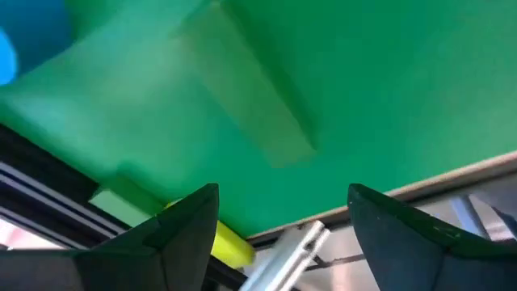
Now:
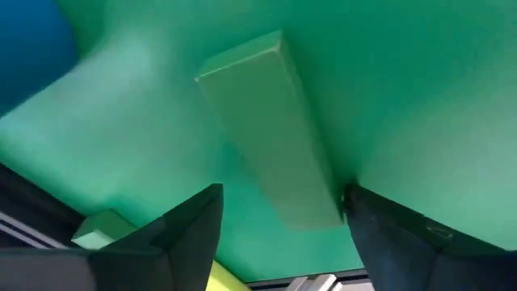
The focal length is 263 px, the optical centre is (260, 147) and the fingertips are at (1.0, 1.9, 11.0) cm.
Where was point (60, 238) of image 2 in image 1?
[77, 200]
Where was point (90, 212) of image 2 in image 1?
[103, 180]
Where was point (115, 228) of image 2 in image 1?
[125, 190]
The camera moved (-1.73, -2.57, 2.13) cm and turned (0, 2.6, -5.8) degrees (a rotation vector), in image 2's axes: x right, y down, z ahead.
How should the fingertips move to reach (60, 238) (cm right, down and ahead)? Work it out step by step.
Same point in image 1: (77, 200)
Lens distortion: small
Without the rotation = (77, 200) rotated by (0, -2.6, 5.8) degrees = (54, 182)
Shift in y = 182 − 238 = -56 px
Pixels from centre = 182 − 147 = 35 px
Depth = (focal length × move down − pixels from centre × move ahead) / shift = (263 × (-2.57) − 35 × 2.13) / (-56) = (-675.91 − 74.55) / (-56) = -750.46 / (-56) = 13.4 cm
Right of the camera ≈ -10.4 cm
Down from the camera ≈ 4.7 cm
Offset = (right, down, depth) − fingertips = (-10.4, 4.7, 13.4) − (1.0, 1.9, 11.0) = (-11.4, 2.8, 2.4) cm
Between the fingers? no
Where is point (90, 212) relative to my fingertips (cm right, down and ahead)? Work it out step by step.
Same point in image 1: (103, 180)
Lens distortion: small
Without the rotation = (103, 180) rotated by (0, -2.6, 5.8) degrees = (84, 164)
Shift in y = 164 − 212 = -48 px
Pixels from centre = 164 − 147 = 17 px
Depth = (focal length × move down − pixels from centre × move ahead) / shift = (263 × (-2.57) − 17 × 2.13) / (-48) = (-675.91 − 36.21) / (-48) = -712.12 / (-48) = 14.8 cm
Right of the camera = (x − centre x) × depth / focal length = (90 − 260) × 14.8 / 263 = -9.6 cm
Down from the camera = (y − centre y) × depth / focal length = (212 − 147) × 14.8 / 263 = 3.7 cm
Offset = (right, down, depth) − fingertips = (-9.6, 3.7, 14.8) − (1.0, 1.9, 11.0) = (-10.6, 1.8, 3.8) cm
Between the fingers? no
